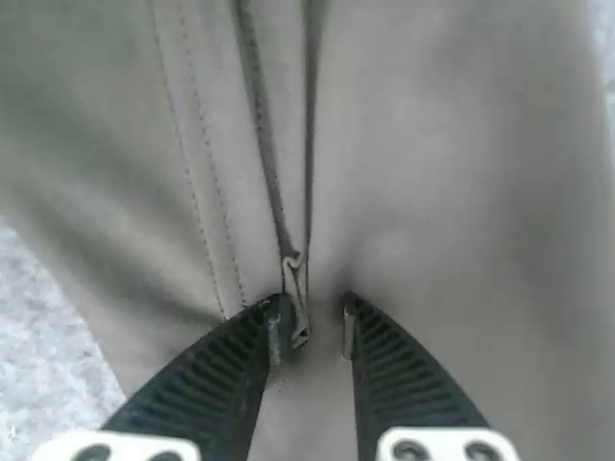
[request] Can you measure the dark olive shirt @ (432, 173) to the point at (510, 95) in inches? Format: JSON
[reply] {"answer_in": 1.0}
[request] the depth at the dark olive shirt @ (432, 173) in inches? Format: JSON
[reply] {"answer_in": 4.5}
[request] Need depth of the point at (177, 302) from the camera. Report lengths in inches. Format: JSON
[reply] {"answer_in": 4.8}
[request] The point at (148, 173) closer than the point at (464, 377)? Format: JSON
[reply] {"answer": true}
[request] From the camera, how far is the point at (510, 95) in inches? Format: JSON
[reply] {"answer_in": 4.2}
[request] Straight-line distance, the point at (177, 302) to the point at (467, 169) in inches? Format: JSON
[reply] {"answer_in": 3.4}
[request] The point at (19, 232) is how far from the point at (464, 377) in inches? Format: JSON
[reply] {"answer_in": 5.1}
